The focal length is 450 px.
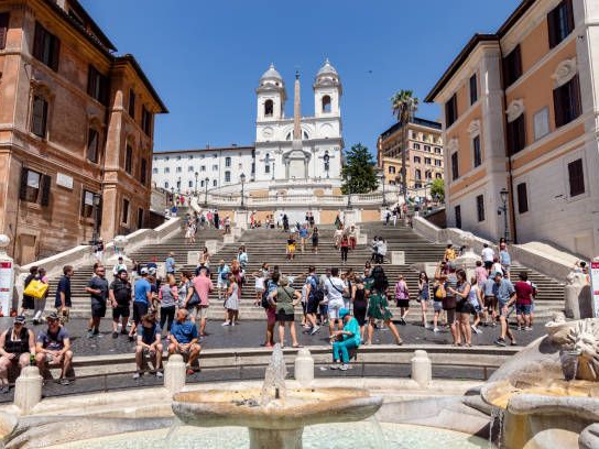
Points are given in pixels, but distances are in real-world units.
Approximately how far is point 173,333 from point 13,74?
18779 millimetres

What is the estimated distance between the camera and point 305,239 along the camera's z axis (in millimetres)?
25597

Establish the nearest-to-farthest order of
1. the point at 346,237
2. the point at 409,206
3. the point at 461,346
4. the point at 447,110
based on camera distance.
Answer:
the point at 461,346, the point at 346,237, the point at 447,110, the point at 409,206

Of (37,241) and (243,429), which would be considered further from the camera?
(37,241)

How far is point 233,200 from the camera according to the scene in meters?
47.3

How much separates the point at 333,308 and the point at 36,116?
19079 mm

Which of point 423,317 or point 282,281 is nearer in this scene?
point 282,281

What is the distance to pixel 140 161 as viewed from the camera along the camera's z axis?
31.5 meters

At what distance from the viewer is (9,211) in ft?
65.2

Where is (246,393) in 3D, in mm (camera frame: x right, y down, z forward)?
(-539, 1704, 4551)

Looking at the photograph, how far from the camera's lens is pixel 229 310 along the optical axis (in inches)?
535

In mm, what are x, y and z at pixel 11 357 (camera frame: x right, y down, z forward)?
(-4511, 2079, 7045)

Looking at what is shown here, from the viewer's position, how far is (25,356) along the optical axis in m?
7.14

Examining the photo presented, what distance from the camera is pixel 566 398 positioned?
13.4ft

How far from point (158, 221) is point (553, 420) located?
33409 millimetres

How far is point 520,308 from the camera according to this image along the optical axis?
11.8 metres

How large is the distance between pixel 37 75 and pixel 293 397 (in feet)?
76.8

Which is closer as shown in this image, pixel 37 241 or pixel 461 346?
pixel 461 346

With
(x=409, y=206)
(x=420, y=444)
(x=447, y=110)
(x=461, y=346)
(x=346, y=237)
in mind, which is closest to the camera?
(x=420, y=444)

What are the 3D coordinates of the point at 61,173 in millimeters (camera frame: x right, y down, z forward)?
(-12366, -2655, 23347)

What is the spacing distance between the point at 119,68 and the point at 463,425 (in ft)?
94.1

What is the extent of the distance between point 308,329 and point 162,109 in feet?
90.6

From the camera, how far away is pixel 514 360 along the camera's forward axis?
18.2ft
